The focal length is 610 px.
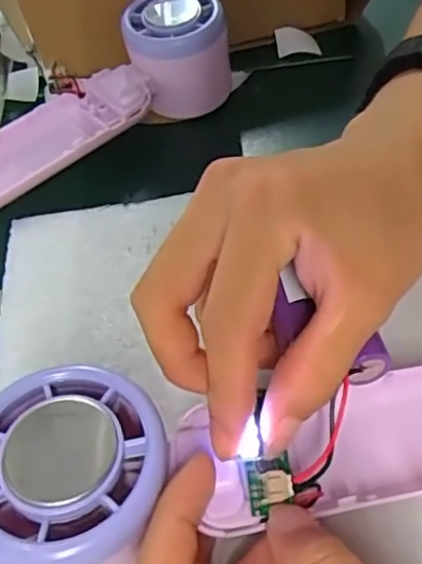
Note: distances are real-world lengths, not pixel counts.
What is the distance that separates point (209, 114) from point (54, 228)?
116 mm

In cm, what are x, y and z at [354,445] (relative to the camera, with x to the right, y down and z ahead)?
(5.1, 5.6, 21.8)

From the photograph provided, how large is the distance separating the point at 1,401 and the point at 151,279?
0.179 feet

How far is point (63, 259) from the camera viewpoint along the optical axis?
29.0 cm

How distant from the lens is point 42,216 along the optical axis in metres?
0.305

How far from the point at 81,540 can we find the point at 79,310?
0.121m

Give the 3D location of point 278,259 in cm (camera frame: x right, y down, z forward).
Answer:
(2.0, -0.7, 17.7)

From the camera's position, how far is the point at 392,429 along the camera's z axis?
0.723 feet

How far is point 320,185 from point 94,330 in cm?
12.8

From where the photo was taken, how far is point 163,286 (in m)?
0.197

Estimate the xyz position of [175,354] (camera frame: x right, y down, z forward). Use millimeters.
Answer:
(-11, 22, 200)

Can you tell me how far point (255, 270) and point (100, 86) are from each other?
0.198 meters

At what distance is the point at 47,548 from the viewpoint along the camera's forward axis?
0.545 feet

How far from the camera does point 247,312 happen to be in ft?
0.587

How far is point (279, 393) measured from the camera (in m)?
0.192

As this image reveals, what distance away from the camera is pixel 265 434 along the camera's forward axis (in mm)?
192

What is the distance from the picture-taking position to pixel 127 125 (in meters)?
0.327
